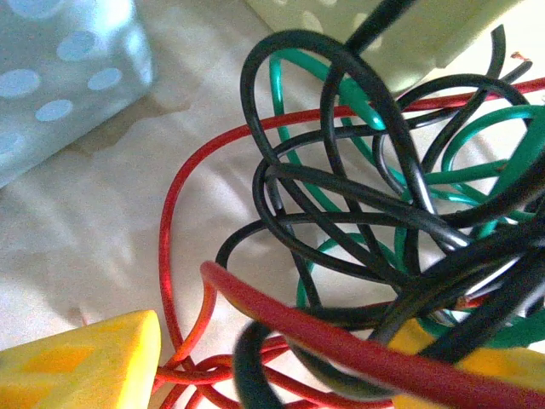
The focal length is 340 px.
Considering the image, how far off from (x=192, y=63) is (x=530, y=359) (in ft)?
0.394

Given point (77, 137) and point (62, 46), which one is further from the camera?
point (77, 137)

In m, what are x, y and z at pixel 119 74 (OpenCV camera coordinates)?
(-0.039, -0.035, 0.088)

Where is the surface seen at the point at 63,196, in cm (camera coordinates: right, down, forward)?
(-6.4, -0.3, 10.4)

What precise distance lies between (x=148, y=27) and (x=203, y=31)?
0.061ft

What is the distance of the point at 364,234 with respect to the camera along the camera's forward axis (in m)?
0.092

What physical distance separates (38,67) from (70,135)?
0.034m

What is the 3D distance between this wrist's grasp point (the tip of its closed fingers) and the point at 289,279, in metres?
0.019

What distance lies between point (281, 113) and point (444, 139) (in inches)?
2.08

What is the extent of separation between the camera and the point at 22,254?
0.101 meters

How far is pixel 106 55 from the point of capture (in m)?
0.078

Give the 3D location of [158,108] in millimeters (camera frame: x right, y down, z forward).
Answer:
(-36, -33, 110)

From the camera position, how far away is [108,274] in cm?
10.3

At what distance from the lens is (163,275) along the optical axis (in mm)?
102

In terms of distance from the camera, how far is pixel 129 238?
105 mm

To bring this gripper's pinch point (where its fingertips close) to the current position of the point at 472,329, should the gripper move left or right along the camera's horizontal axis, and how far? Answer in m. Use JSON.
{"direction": "right", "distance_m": 0.032}

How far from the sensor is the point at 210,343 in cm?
10.3

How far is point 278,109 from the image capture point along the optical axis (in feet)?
0.333

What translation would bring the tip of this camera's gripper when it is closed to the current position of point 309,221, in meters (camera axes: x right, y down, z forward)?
(0.011, -0.030, 0.001)

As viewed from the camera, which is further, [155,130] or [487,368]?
[155,130]

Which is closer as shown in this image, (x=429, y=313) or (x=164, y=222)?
(x=429, y=313)

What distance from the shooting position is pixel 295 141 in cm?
9.8

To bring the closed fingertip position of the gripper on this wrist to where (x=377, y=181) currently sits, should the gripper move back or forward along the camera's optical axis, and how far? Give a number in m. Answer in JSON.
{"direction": "forward", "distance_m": 0.022}

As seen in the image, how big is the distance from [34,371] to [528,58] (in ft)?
0.584

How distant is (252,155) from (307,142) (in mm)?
21
